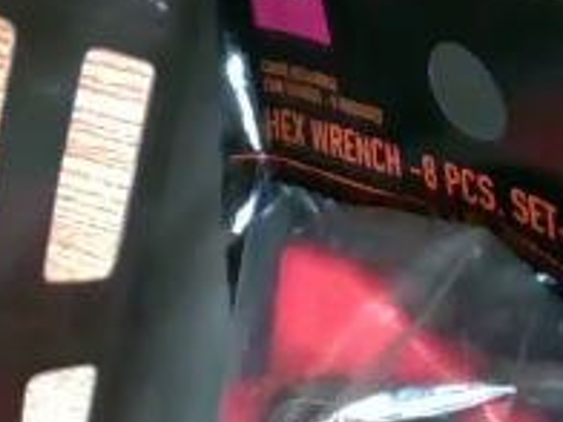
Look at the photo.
From where this photo was taken, how far away is the surface at (489, 406)? (Unit: cm) Number only.
Answer: 9.5
Tell me the distance from the viewpoint to the surface at (420, 345). (Unit: cm) Number only.
Answer: 9.9
The surface at (475, 153) vs the surface at (193, 182): is the first one farther from the camera? Yes or no?
Answer: no
Check whether the distance from the camera to the surface at (320, 27) is below 20 cm. Yes or no?
Answer: yes
Find the distance between the surface at (541, 302) and the camera. (Unit: cm) Number only.
Answer: 9.7
How far does the camera sit from the surface at (323, 58)? (Unit: cm) Number only.
Answer: 10.1
What's the spatial distance between the surface at (541, 302) and the surface at (193, 182)? (Unit: cm) Number only.
Answer: 4.5
